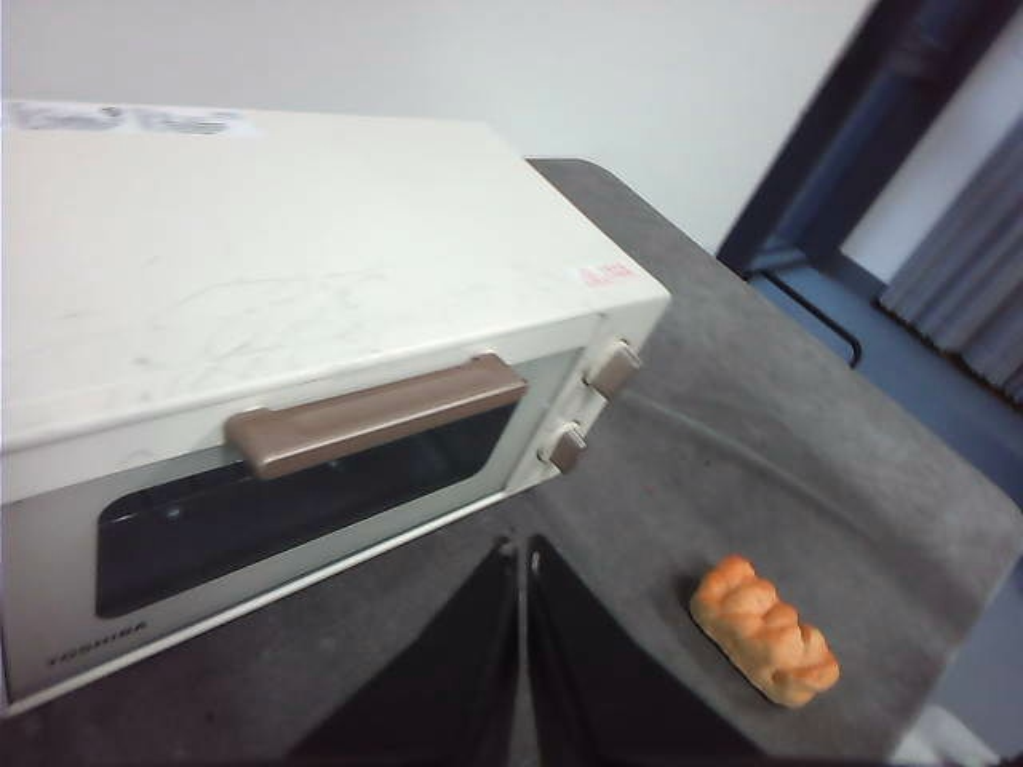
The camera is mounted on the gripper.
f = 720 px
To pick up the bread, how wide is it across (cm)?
6.0 centimeters
